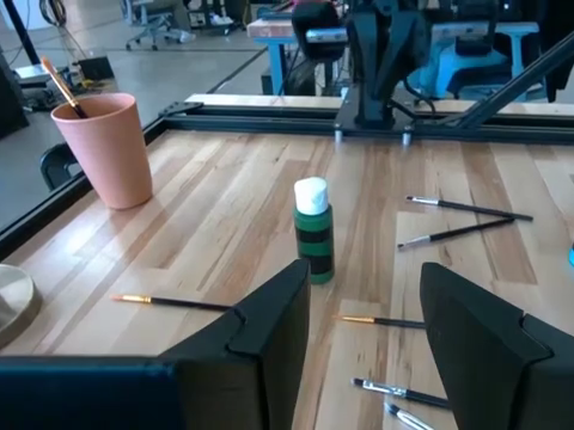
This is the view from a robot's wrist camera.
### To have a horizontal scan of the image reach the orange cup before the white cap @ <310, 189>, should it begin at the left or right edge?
Left

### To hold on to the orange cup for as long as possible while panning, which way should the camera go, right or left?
Left

